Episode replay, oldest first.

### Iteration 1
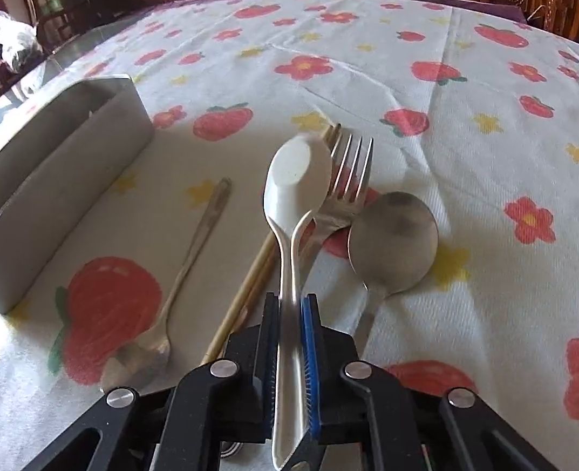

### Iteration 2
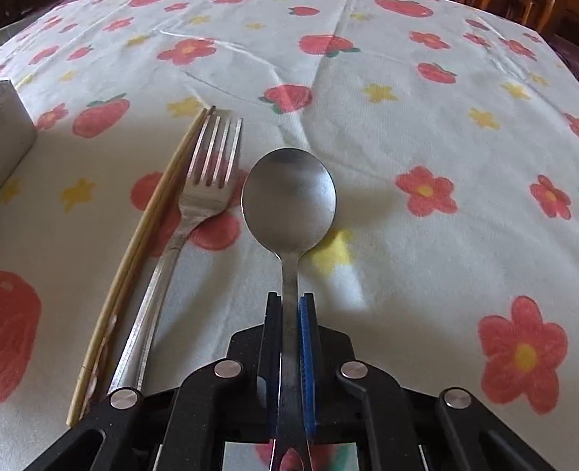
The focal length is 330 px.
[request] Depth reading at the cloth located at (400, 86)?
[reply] 22.5 cm
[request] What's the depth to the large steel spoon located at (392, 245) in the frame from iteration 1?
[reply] 15.5 cm
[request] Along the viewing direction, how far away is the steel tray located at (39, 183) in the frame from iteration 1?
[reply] 17.1 cm
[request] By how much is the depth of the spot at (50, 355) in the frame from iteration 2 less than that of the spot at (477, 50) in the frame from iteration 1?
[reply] 17.2 cm
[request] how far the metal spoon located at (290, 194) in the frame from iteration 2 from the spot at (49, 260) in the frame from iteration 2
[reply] 13.4 cm
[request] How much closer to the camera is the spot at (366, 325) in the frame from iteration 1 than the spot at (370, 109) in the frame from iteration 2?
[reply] 6.7 cm
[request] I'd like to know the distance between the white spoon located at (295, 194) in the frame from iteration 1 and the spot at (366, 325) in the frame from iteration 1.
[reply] 6.5 cm
